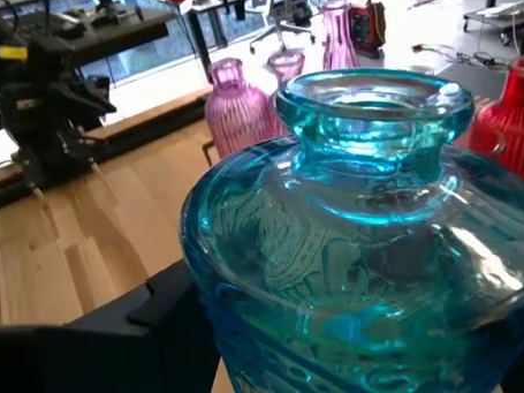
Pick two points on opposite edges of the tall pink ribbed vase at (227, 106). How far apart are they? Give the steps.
Actual size ≈ 5.5 cm
Opposite edges: (206, 115), (262, 92)
Size in pixels = √((262 - 206)² + (115 - 92)²) = 61 px
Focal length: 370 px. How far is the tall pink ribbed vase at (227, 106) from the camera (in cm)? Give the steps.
Distance = focal length × actual size / size in pixels = 370 × 5.5 / 61 = 33.4 cm
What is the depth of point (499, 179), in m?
0.082
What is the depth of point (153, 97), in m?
3.094
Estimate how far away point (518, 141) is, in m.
0.244
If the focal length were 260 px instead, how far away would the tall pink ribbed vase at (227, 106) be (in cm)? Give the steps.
Distance = focal length × actual size / size in pixels = 260 × 5.5 / 61 = 23.4 cm
